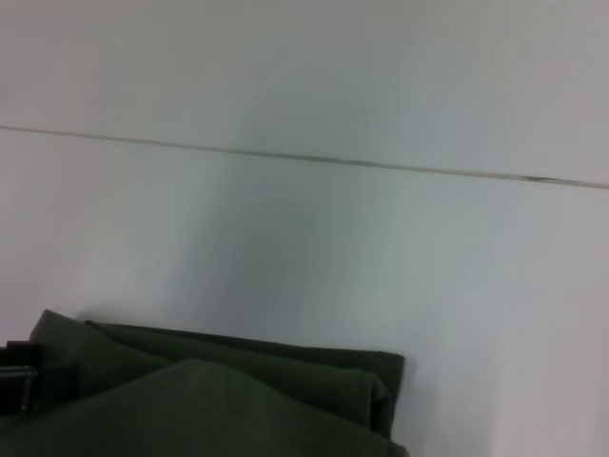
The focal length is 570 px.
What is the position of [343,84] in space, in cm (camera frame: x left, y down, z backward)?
(-2.6, -11.3, -44.3)

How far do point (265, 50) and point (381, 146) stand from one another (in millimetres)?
161

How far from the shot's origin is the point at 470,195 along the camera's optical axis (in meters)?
0.355

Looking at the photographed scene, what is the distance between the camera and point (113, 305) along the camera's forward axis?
0.378m

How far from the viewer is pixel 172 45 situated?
0.536 metres

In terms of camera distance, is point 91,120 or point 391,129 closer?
point 391,129

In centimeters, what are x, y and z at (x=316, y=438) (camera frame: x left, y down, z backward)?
(-0.3, 9.7, -27.1)

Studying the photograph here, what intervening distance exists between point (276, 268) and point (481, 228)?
4.96 inches

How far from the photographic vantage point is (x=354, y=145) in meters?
0.404

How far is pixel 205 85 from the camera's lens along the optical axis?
0.489 meters

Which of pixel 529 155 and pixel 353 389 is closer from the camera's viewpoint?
pixel 353 389

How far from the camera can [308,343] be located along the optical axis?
326 millimetres

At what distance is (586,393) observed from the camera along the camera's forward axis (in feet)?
0.900

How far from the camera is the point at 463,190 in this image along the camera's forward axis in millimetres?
358

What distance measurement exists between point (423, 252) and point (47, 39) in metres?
0.482

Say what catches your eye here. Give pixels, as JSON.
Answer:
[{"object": "shirt", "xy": [210, 410]}]

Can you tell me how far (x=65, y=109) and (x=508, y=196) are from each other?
15.51 inches

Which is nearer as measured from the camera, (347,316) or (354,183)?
(347,316)
